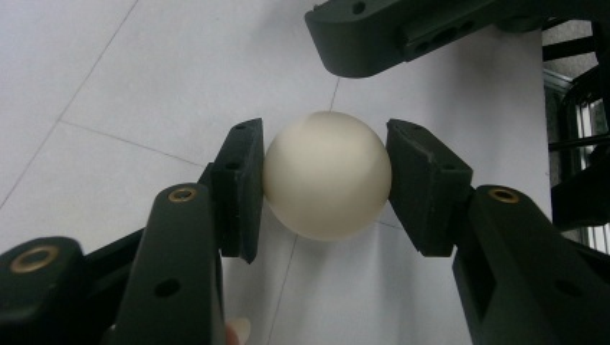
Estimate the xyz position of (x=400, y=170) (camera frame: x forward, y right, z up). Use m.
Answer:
(0.091, 0.028, 0.001)

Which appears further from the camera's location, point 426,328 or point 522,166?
point 522,166

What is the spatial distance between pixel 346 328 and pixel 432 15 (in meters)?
0.10

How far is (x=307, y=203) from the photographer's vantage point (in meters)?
0.08

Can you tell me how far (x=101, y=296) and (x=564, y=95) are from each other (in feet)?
4.68

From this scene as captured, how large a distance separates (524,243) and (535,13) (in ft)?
0.17

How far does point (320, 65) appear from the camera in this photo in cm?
14.3

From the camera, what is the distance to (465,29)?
76 millimetres

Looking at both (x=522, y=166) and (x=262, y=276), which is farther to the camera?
(x=522, y=166)

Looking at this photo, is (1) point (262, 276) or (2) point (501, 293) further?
(1) point (262, 276)

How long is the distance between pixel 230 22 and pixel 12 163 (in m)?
0.10

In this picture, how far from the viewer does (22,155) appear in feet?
0.34

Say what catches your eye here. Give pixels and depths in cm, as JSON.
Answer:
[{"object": "cream ball", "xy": [327, 174], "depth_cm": 7.6}]

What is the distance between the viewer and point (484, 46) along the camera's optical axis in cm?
16.8

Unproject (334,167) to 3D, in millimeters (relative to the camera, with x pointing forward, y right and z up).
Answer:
(76, 7, 1)

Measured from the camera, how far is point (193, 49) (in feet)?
0.43

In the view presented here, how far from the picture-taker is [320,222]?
0.08 m

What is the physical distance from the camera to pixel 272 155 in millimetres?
85
